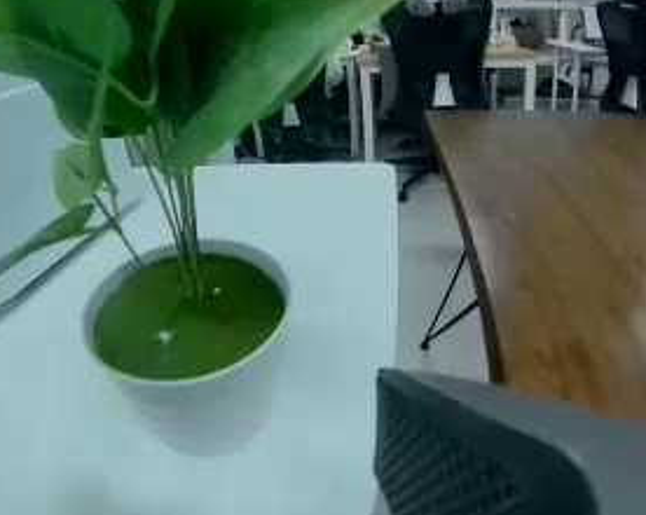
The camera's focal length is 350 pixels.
So how far away from us is point (x=265, y=403) in this picture? Tell me briefly.
Around 24.0 cm.
Determine whether point (x=125, y=167) is positioned farther from the camera than point (x=8, y=246). Answer yes or no.
yes
What is the distance between point (x=125, y=176) and point (x=122, y=190), measured point to point? Answer in a sentence.
They're about 2.0 cm apart.
If you measured straight from point (x=8, y=246) to point (x=270, y=389) with a ruler, what would you get? Tell me briefly.
About 27.5 cm, straight-line.
From point (x=73, y=324), how far is point (x=265, y=403)? Tell me briefly.
About 19.1 cm apart.
How much distance separates the camera from point (x=270, y=389)? Answer in a sentence.
The depth is 24.9 cm.
please estimate depth for point (x=122, y=190)
Answer in a sentence.
Point (x=122, y=190) sits about 42.2 cm away.
Could you estimate how far point (x=125, y=176) is from the camera? Tell me briefly.
Roughly 42.1 cm from the viewpoint.
